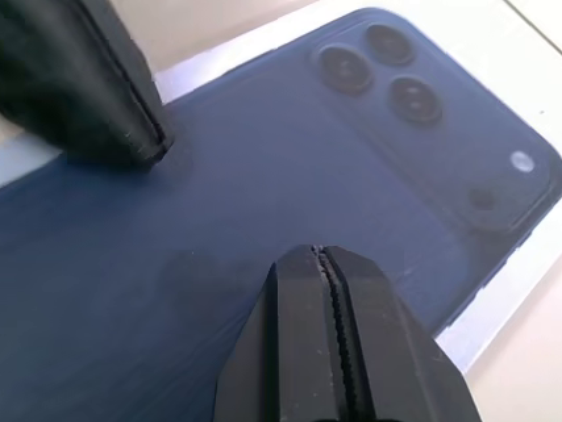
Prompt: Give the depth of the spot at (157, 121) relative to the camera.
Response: 104 mm

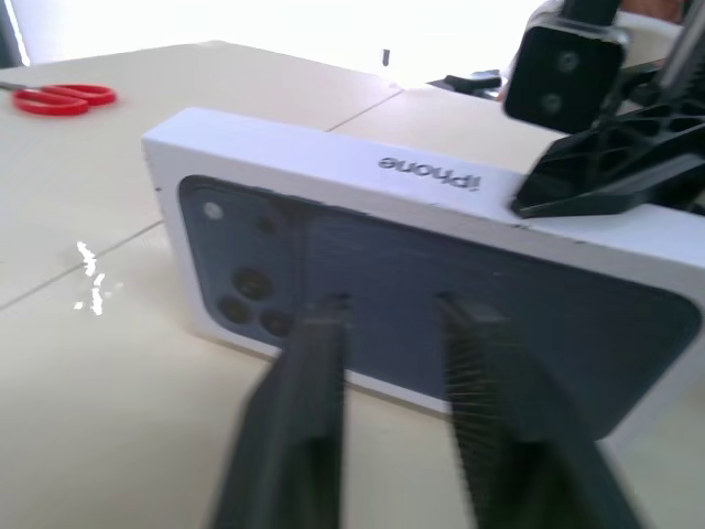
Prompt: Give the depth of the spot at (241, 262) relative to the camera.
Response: 181 mm

